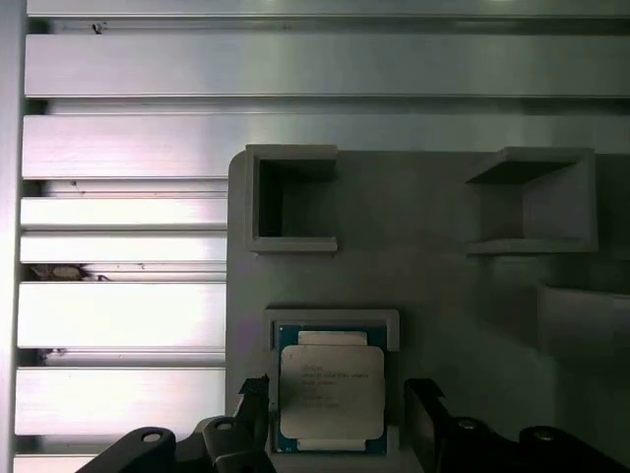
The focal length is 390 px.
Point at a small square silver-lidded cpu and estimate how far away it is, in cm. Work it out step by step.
Position in the image: (331, 383)
Endpoints: (280, 394), (384, 394)
Apparent size = 384 − 280 = 104 px
True size ≈ 4.3 cm
Distance = focal length × true size ÷ apparent size = 390 × 4.3 ÷ 104 = 16.1 cm
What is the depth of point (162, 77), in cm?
18.7
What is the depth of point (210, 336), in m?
0.181
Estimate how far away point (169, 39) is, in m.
0.187
